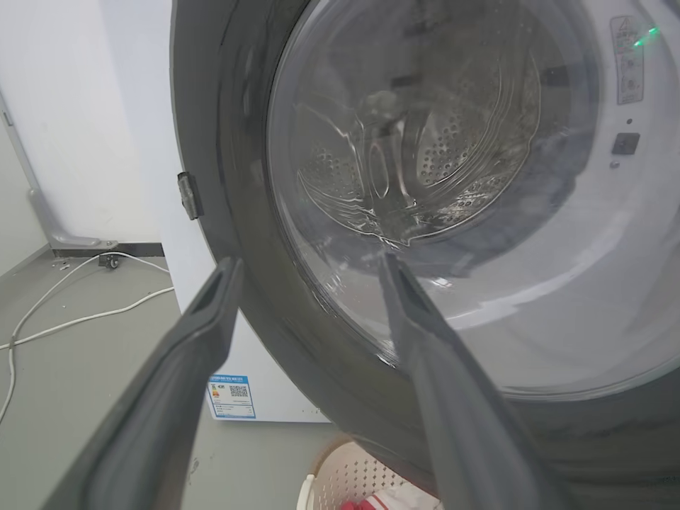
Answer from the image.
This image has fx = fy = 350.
Prompt: What's the z-distance of the surface at [229, 483] from the camera in cm? Answer in JSON.
Response: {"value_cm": 53.0}

Prompt: What's the camera depth reading for the surface at [137, 48] in cm? Answer in JSON.
Response: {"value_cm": 29.5}

Prompt: Camera-to-surface at [392, 59] range in cm? Answer in JSON.
Response: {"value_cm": 33.4}

Prompt: Hey, which is nearer the camera, the surface at [97, 316] or the surface at [20, 382]? Answer in JSON.
Response: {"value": "surface at [20, 382]"}

Prompt: Tell me how far into the scene the surface at [253, 428] sits, measured from the camera. [cm] Answer in JSON.
Response: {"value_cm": 60.6}

Prompt: What's the camera's distance to the surface at [48, 460] in cm? Answer in JSON.
Response: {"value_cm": 55.0}

